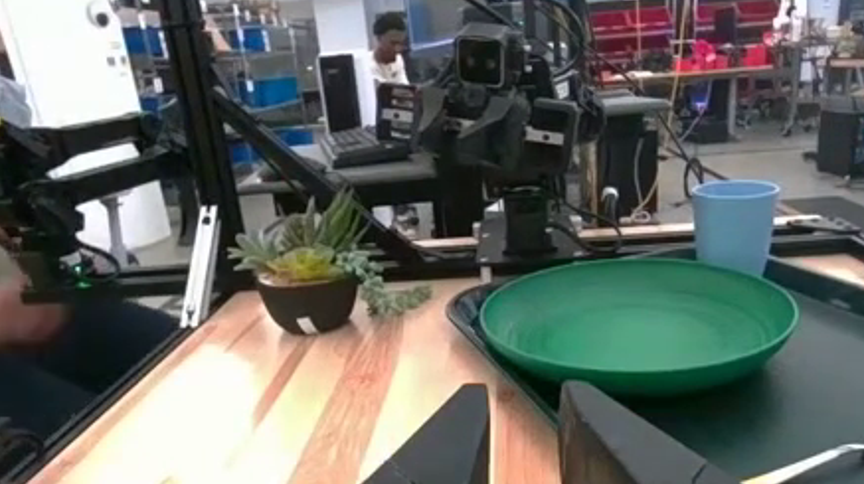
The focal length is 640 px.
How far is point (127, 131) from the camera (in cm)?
69.9
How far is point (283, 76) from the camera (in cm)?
377.8
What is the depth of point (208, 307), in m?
0.694
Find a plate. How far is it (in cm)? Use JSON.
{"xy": [641, 326], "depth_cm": 58.0}
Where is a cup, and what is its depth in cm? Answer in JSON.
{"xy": [734, 202], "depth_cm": 59.3}
